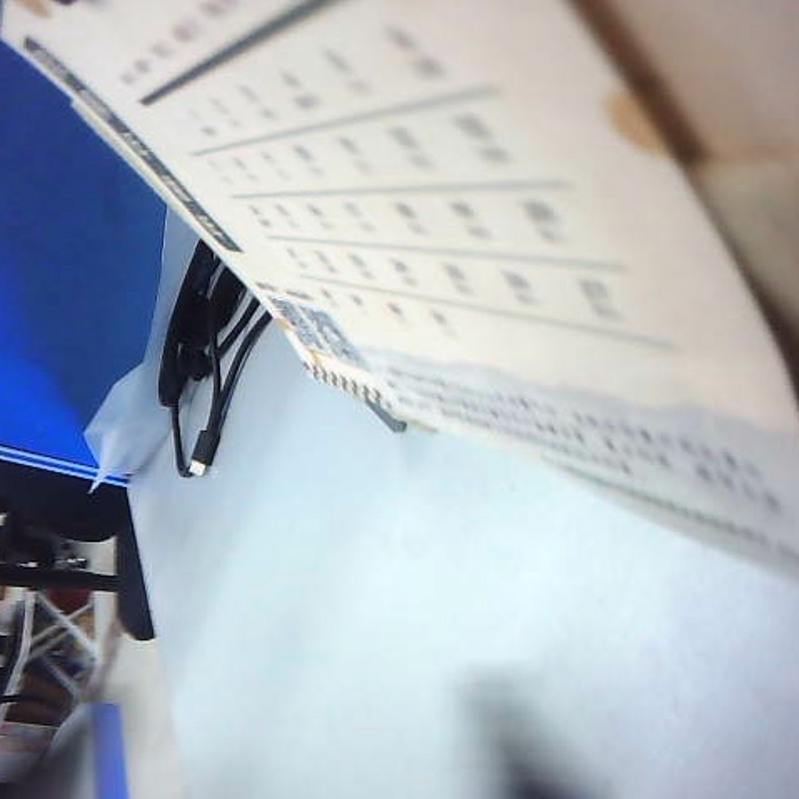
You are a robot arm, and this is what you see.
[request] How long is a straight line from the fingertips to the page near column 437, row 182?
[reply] roughly 2.5 inches
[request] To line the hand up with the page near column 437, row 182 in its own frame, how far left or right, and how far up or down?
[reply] 0.6 inches right, then 2.4 inches up
